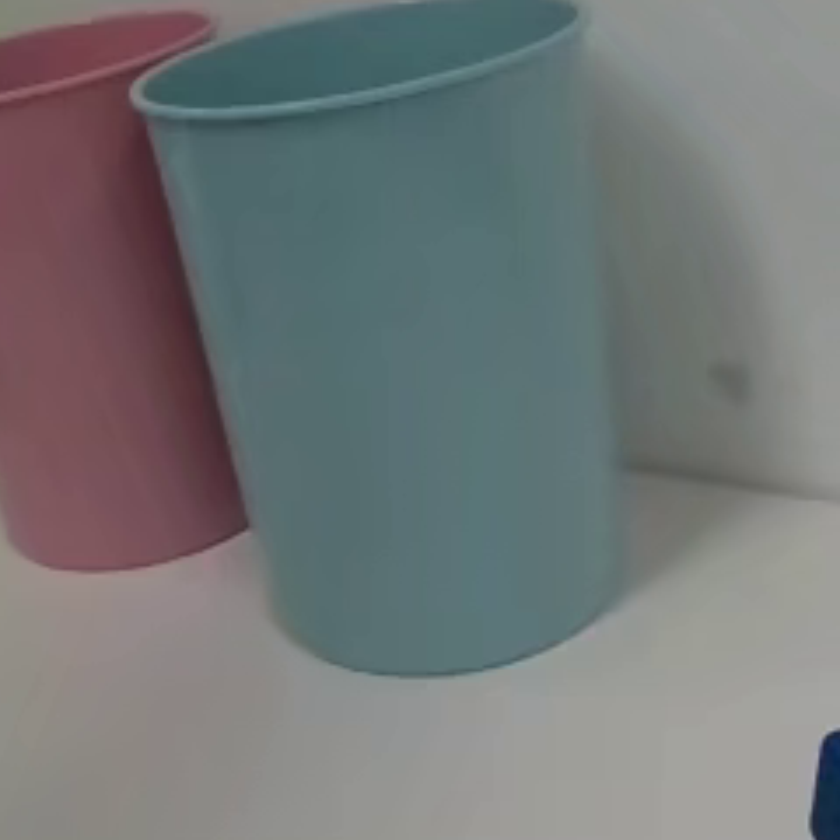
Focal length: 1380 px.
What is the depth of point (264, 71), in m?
0.57
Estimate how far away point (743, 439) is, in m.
0.59
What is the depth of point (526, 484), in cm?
49.0
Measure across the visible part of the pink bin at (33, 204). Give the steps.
Physical size ≈ 26.2 cm
Edges: (28, 32), (134, 564)
Size in pixels = √((134 - 28)² + (564 - 32)²) = 542 px
